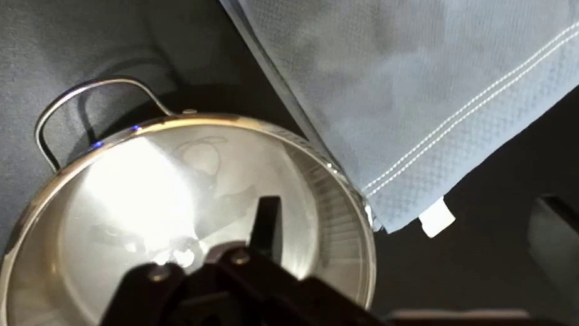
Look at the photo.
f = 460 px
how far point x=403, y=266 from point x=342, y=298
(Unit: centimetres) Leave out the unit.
42.4
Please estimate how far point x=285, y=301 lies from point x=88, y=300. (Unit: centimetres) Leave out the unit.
37.0
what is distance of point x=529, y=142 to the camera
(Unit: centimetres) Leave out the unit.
50.3
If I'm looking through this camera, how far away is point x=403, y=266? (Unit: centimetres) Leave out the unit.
49.1
